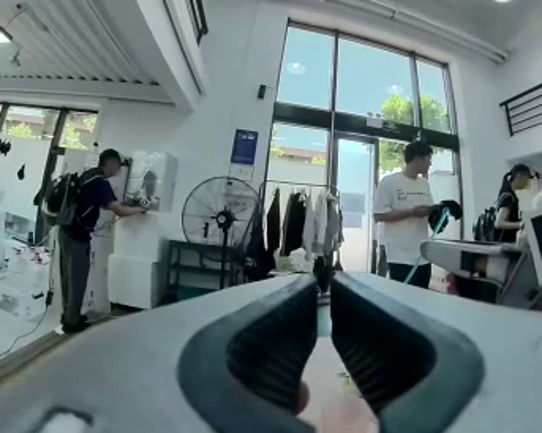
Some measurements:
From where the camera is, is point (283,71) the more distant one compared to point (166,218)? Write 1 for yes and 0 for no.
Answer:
1
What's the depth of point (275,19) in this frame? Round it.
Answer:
Measured from the camera, point (275,19) is 2.9 m away.
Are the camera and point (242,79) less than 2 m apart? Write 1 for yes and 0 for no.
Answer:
0
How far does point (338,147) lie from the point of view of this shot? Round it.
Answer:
The photo places point (338,147) at a depth of 3.3 m.
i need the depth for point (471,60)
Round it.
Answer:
Point (471,60) has a depth from the camera of 3.0 m.
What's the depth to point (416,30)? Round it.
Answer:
The camera's distance to point (416,30) comes out to 3.0 m.
